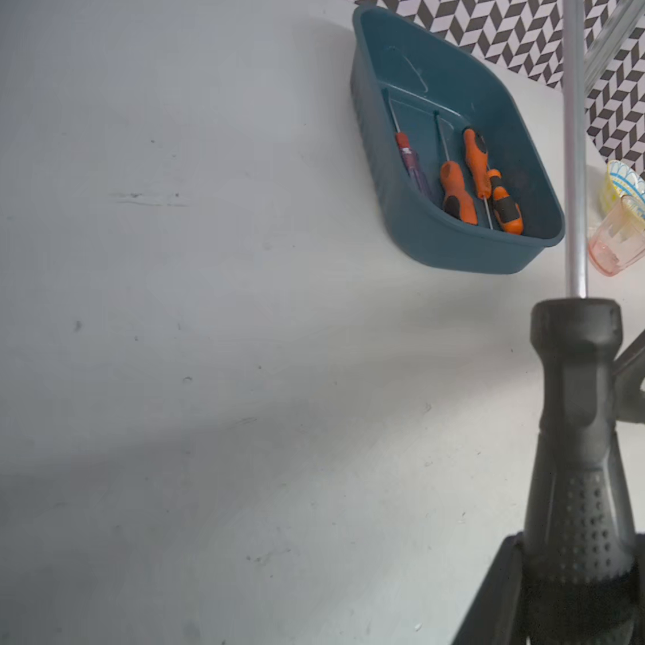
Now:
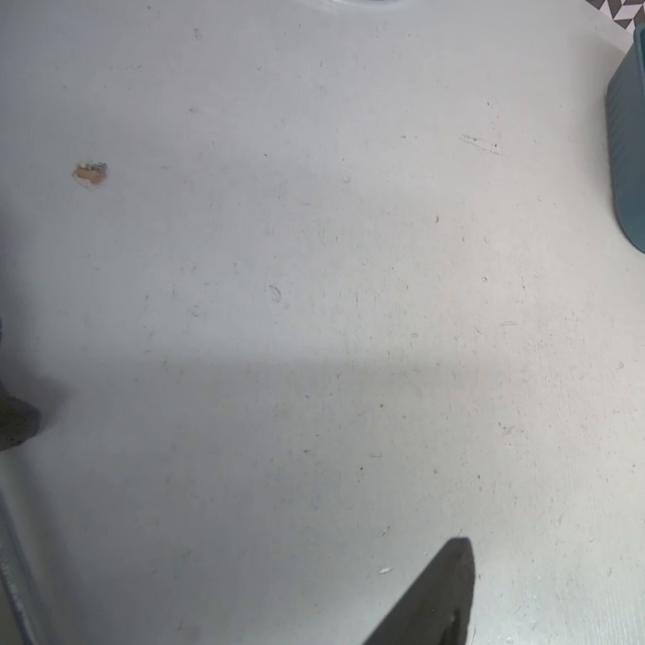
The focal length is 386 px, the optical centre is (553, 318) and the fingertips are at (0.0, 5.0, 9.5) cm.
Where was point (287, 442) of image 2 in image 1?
out of view
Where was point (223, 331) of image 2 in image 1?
out of view
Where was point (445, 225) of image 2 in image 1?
[97, 329]
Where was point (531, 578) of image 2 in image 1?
out of view
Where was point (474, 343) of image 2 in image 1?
[182, 472]
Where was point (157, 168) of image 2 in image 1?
out of view
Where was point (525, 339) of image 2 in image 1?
[274, 433]
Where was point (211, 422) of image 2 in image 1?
out of view
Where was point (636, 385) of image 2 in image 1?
[452, 422]
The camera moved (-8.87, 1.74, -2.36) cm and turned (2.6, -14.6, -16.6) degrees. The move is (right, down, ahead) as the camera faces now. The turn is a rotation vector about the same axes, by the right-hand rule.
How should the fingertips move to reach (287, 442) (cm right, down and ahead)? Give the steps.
Match in image 1: out of view, so can't triangulate
Depth ≈ 17.1 cm
Right of the camera ≈ -11.9 cm
Down from the camera ≈ 5.2 cm
Offset = (right, down, depth) − fingertips = (-11.9, 5.2, 17.1) − (0.0, 5.0, 9.5) = (-11.9, 0.2, 7.6) cm
Would the fingertips close on that exact spot? no
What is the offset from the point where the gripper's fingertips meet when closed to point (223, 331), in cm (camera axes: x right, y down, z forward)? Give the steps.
Match in image 1: out of view, so can't triangulate
Depth ≈ 17.2 cm
Right of the camera ≈ -14.9 cm
Down from the camera ≈ 0.5 cm
Offset = (right, down, depth) − fingertips = (-14.9, 0.5, 17.2) − (0.0, 5.0, 9.5) = (-14.9, -4.5, 7.7) cm
Would the fingertips close on that exact spot? no
